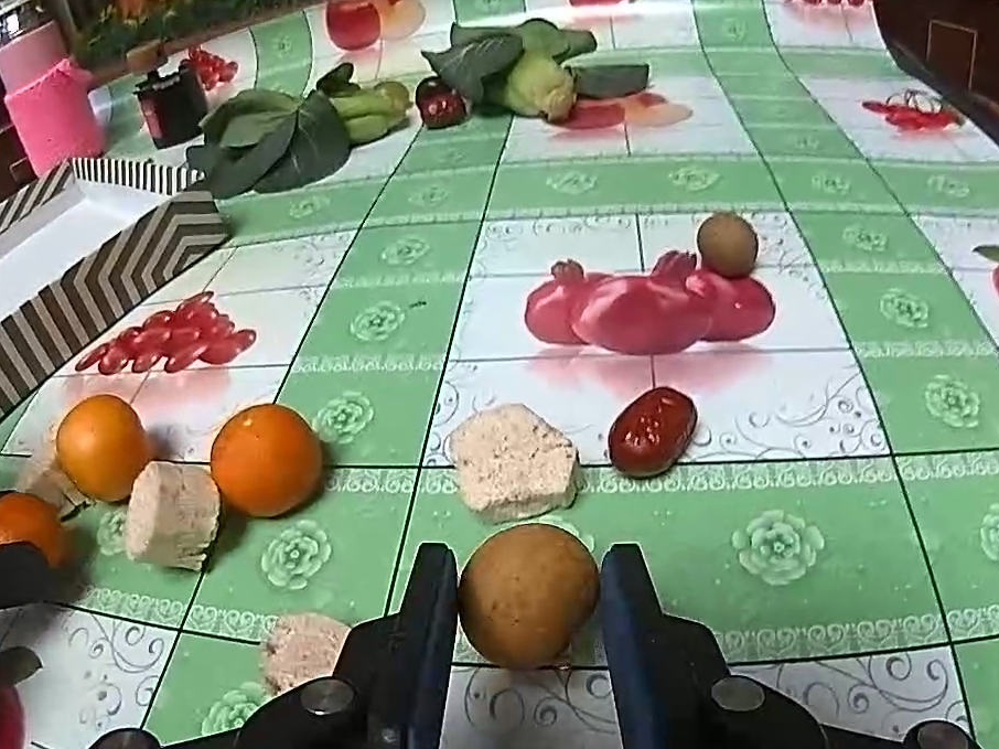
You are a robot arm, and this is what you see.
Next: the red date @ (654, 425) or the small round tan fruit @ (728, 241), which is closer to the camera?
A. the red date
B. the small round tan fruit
A
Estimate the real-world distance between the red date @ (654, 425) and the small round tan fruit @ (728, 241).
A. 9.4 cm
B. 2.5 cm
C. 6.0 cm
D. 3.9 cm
A
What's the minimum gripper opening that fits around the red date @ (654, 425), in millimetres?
19 mm.
